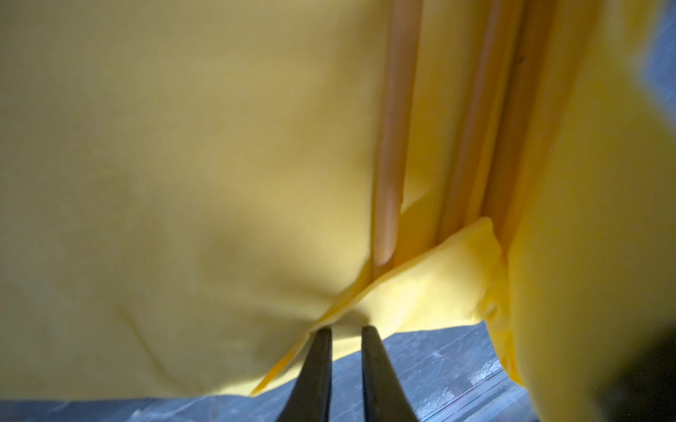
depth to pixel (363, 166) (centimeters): 6.9
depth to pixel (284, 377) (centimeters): 9.0
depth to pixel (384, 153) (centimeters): 6.9
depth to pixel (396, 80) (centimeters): 6.1
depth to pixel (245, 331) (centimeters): 7.6
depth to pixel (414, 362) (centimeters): 14.5
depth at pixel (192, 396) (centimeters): 8.1
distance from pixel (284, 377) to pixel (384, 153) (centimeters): 8.5
